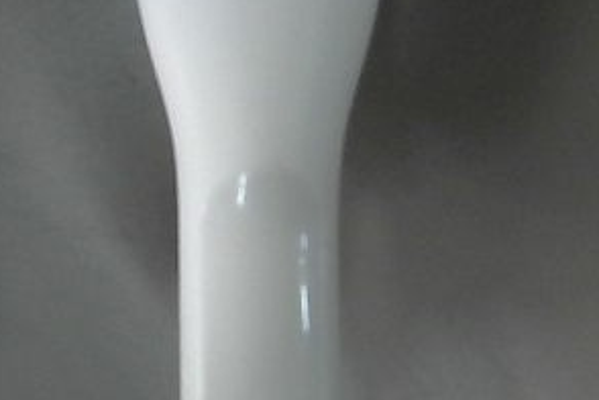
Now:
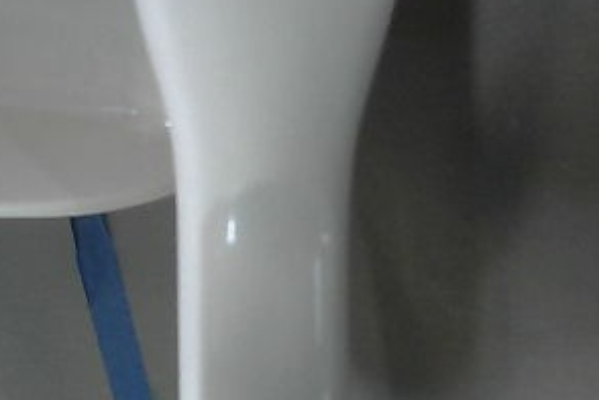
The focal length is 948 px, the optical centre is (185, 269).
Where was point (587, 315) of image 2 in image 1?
hidden
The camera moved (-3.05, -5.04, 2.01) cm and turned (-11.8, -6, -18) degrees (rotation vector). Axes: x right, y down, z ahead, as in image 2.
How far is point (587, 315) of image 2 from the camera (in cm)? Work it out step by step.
Same point in image 1: hidden, so can't triangulate
Depth ≈ 17.7 cm
